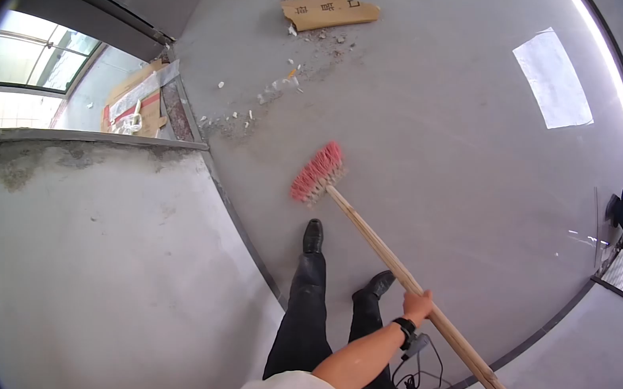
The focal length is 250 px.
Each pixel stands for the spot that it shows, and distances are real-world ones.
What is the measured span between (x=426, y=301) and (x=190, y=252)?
753 millimetres

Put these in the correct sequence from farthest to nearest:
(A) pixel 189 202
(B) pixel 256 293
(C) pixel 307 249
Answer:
1. (C) pixel 307 249
2. (B) pixel 256 293
3. (A) pixel 189 202

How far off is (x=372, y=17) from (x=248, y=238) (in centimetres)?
137.3

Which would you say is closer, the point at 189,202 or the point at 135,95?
the point at 189,202

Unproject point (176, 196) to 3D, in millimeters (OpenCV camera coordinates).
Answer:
(-517, 4, 831)

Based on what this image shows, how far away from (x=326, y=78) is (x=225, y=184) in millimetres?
741

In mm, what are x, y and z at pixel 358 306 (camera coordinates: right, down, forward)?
(218, 527, 1054)

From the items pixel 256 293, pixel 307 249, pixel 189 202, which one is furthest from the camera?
pixel 307 249

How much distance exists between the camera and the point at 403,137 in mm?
1082

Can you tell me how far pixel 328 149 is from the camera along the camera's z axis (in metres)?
1.111

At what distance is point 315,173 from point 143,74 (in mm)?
1334

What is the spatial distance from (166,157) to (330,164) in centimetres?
70.5

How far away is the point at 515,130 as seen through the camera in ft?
3.901

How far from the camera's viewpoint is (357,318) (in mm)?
940

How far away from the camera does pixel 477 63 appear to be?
116.2 cm

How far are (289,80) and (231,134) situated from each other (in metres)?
0.403

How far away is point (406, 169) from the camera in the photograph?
3.596ft

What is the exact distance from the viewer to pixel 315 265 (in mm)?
1000

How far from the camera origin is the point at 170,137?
119.5 cm

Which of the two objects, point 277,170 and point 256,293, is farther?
point 277,170

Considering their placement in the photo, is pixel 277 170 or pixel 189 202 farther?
pixel 277 170

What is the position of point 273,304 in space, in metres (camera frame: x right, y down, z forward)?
(-0.188, 0.518, 1.065)

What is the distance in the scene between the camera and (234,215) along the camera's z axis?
1203 mm
